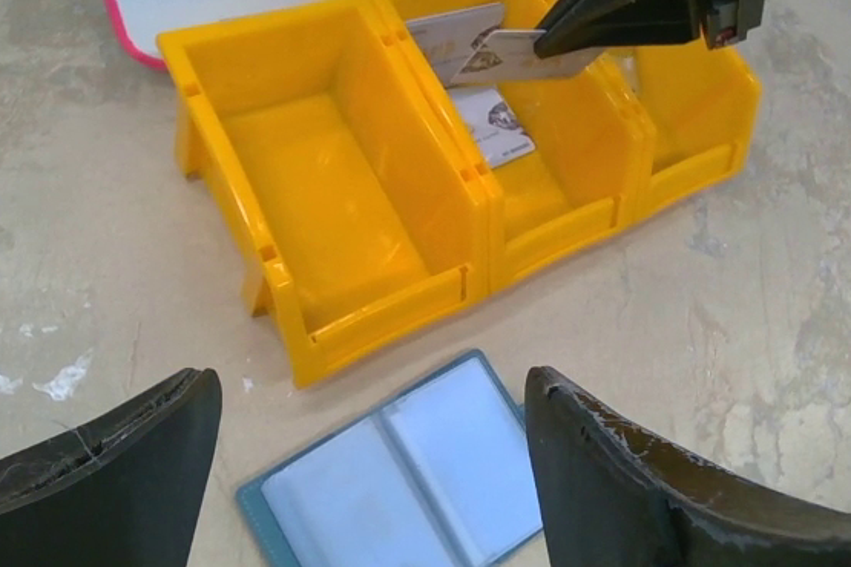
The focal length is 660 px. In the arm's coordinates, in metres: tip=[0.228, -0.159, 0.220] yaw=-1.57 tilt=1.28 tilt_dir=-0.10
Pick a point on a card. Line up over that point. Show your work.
Card: pixel (505, 60)
Where the gripper would land: (267, 486)
Gap right in the picture: about 0.103 m
Gap up in the picture: about 0.222 m
Picture right, in the arm's axes = (cos(yaw), sin(yaw)) = (cos(-1.57), sin(-1.57)) = (0.001, -1.000)
Picture up, in the arm's axes = (-sin(yaw), cos(yaw)) = (1.000, 0.001)
Move = gap right * picture right + gap up * picture up = 0.103 * (0.001, -1.000) + 0.222 * (1.000, 0.001) = (0.222, -0.103) m
New position = tip + move = (0.228, -0.159) + (0.222, -0.103) = (0.450, -0.262) m
Distance to move = sqrt(0.222^2 + (-0.103)^2) = 0.245 m
Lined up to begin with (within 0.02 m)? 0.245 >= 0.02, so no
